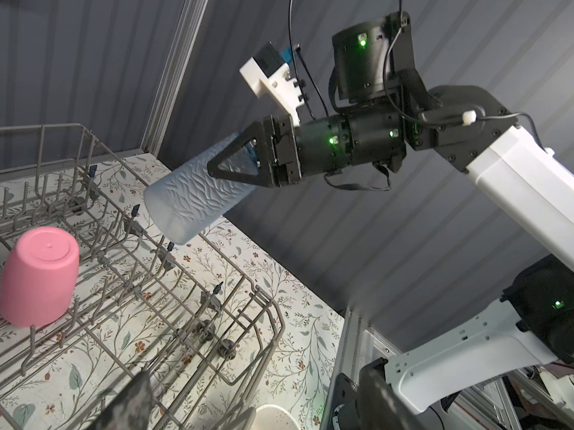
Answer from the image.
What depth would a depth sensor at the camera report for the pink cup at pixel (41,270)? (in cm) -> 30.4 cm
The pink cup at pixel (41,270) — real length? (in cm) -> 11.8 cm
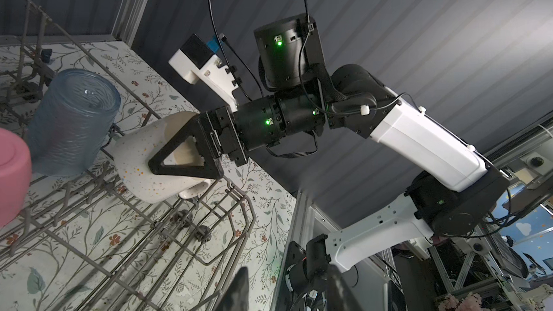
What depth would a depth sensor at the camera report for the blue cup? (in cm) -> 26.9 cm
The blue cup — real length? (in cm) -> 14.8 cm
